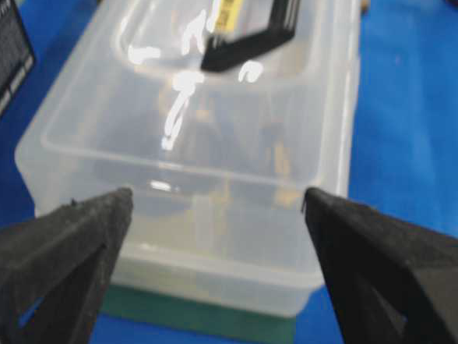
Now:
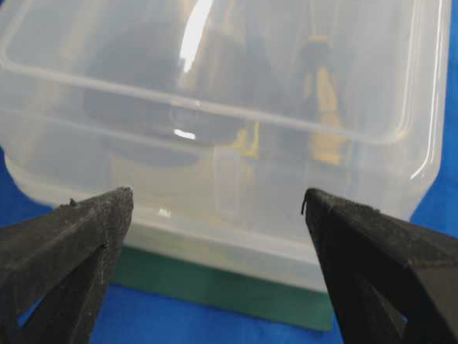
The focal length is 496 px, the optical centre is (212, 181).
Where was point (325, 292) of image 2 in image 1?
[290, 315]
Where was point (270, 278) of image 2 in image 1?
[242, 306]
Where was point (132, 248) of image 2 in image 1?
[130, 287]
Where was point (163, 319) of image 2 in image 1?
[156, 343]
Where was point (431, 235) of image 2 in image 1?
on the gripper
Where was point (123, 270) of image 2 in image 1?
[122, 304]
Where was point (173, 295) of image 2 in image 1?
[163, 323]
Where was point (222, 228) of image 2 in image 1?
[201, 259]
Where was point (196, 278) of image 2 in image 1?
[182, 309]
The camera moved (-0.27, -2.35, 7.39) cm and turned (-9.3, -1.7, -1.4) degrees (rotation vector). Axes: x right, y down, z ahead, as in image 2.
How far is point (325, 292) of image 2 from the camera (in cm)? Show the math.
Same point in image 1: (290, 315)
Lens distortion: small
Without the rotation = (290, 315) rotated by (9.3, 1.7, 1.4) degrees = (300, 234)
Disparity in y = 234 - 292 = -58 px
Pixels from centre = 234 - 181 = 53 px
Depth = (focal length × move down - pixels from centre × move ahead) / disparity = (496 × (-2.35) - 53 × 7.39) / (-58) = (-1165.6 - 391.67) / (-58) = -1557.27 / (-58) = 26.8 cm
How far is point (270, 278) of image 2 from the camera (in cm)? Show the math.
Same point in image 1: (242, 306)
Lens distortion: small
Without the rotation = (242, 306) rotated by (9.3, 1.7, 1.4) degrees = (254, 224)
Disparity in y = 224 - 278 = -54 px
Pixels from centre = 224 - 181 = 43 px
Depth = (focal length × move down - pixels from centre × move ahead) / disparity = (496 × (-2.35) - 43 × 7.39) / (-54) = (-1165.6 - 317.77) / (-54) = -1483.37 / (-54) = 27.5 cm
